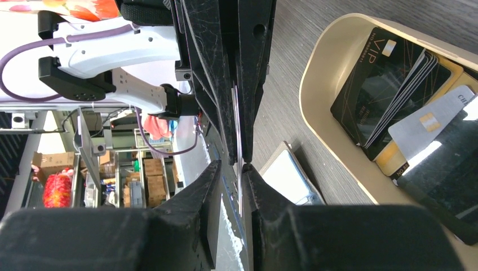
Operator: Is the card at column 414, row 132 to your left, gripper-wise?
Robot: Nope
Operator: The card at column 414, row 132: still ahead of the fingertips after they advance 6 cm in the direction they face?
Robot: Nope
